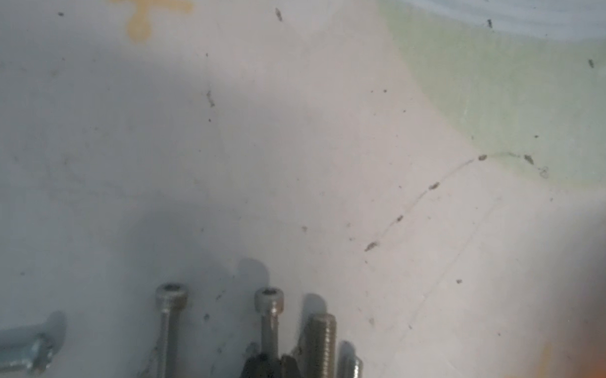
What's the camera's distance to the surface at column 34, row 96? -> 7.9 centimeters or so.
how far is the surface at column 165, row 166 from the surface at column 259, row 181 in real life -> The distance is about 2.8 centimeters.
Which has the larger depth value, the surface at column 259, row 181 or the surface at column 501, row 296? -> It would be the surface at column 501, row 296.
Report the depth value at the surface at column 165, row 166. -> Depth: 9.0 centimeters.
